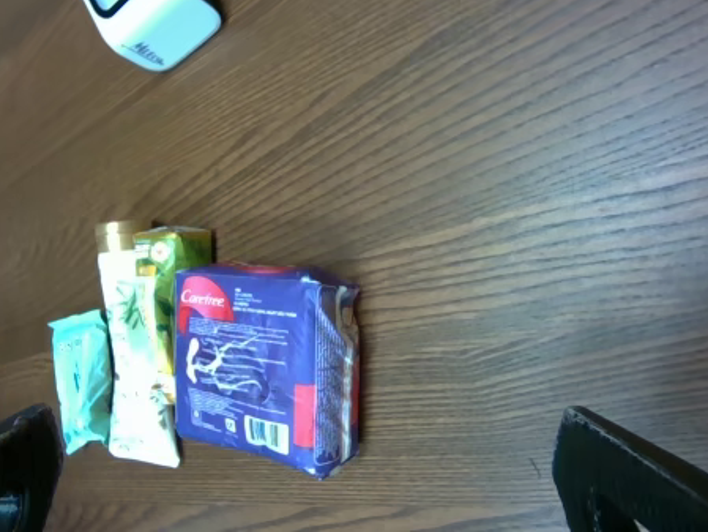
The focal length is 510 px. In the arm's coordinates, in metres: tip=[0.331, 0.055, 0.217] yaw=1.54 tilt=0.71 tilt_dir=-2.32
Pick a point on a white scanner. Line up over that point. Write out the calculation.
White scanner: pixel (149, 0)
Where the gripper would land: (527, 316)
Gap right in the picture: about -0.256 m
Gap up in the picture: about 0.224 m
Picture right, in the arm's axes = (cos(yaw), sin(yaw)) = (cos(1.54), sin(1.54)) = (0.031, 1.000)
Picture up, in the arm's axes = (-sin(yaw), cos(yaw)) = (-1.000, 0.031)
Move = gap right * picture right + gap up * picture up = -0.256 * (0.031, 1.000) + 0.224 * (-1.000, 0.031) = (-0.232, -0.249) m
Target = tip + move = (0.331, 0.055) + (-0.232, -0.249) = (0.099, -0.194) m
Distance to move = sqrt((-0.232)^2 + (-0.249)^2) = 0.340 m
Already lined up (within 0.02 m)? 0.340 >= 0.02, so no
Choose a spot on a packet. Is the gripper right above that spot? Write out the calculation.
Packet: pixel (265, 318)
Where the gripper would land: (527, 316)
Gap right in the picture: about -0.141 m
Gap up in the picture: about -0.006 m
Picture right, in the arm's axes = (cos(yaw), sin(yaw)) = (cos(1.54), sin(1.54)) = (0.031, 1.000)
Picture up, in the arm's axes = (-sin(yaw), cos(yaw)) = (-1.000, 0.031)
Move = gap right * picture right + gap up * picture up = -0.141 * (0.031, 1.000) + (-0.006) * (-1.000, 0.031) = (0.002, -0.141) m
Target = tip + move = (0.331, 0.055) + (0.002, -0.141) = (0.333, -0.086) m
Distance to move = sqrt(0.002^2 + (-0.141)^2) = 0.141 m
Lined up (within 0.02 m)? 0.141 >= 0.02, so no
